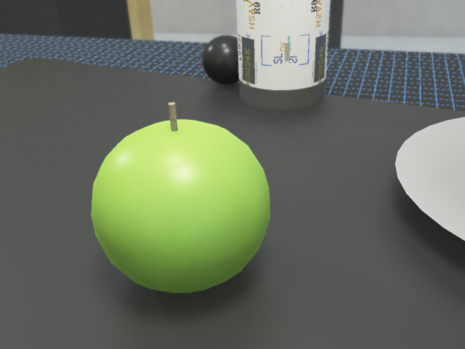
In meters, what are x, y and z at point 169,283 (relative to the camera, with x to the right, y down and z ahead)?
(-0.022, 0.038, 0.170)

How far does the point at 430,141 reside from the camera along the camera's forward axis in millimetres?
271

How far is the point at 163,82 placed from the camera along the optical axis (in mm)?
424

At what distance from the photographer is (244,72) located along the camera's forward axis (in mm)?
362

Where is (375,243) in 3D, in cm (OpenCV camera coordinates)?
(6.3, 3.0, 21.7)

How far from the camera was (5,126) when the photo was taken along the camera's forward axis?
352 mm

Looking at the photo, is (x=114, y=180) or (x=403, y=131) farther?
(x=403, y=131)

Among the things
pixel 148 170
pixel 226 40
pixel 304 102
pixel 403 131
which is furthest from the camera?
pixel 226 40

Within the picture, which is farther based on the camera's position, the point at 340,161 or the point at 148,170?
the point at 340,161

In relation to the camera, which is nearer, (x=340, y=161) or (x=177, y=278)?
(x=177, y=278)

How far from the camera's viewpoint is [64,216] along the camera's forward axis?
24.6 centimetres

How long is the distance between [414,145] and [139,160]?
0.538 ft

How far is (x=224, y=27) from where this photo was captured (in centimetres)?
386.8

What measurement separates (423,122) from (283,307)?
0.199 metres

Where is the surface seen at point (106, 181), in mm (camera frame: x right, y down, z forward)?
(-44, 2, 170)

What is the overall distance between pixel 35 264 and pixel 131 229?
77 millimetres

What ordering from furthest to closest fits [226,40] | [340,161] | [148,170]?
[226,40]
[340,161]
[148,170]

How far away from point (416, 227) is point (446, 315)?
5.5cm

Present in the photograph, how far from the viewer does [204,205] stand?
16.0cm

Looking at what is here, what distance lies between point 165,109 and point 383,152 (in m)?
0.163

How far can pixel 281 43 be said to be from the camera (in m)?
0.335

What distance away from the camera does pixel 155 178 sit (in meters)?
0.160

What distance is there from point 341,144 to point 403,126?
0.166ft
